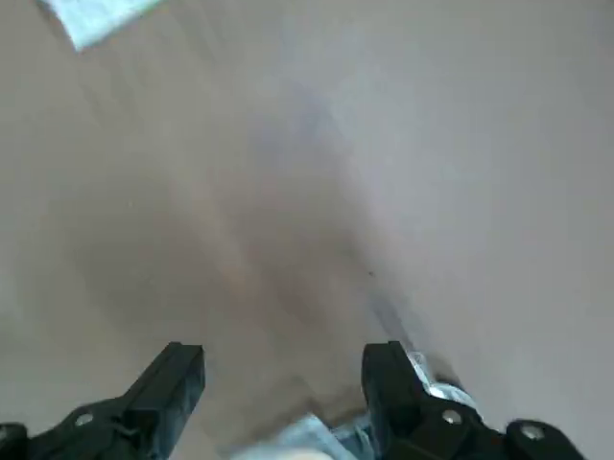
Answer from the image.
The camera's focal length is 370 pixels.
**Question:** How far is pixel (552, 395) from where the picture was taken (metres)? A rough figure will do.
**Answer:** 0.35 metres

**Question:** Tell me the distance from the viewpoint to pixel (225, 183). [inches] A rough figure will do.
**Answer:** 14 inches

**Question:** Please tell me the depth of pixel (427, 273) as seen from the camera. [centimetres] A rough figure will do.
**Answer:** 35 centimetres

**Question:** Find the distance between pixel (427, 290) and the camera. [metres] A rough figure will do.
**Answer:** 0.35 metres

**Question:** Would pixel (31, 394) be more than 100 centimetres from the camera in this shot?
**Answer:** no

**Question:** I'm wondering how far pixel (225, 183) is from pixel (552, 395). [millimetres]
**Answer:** 374 millimetres

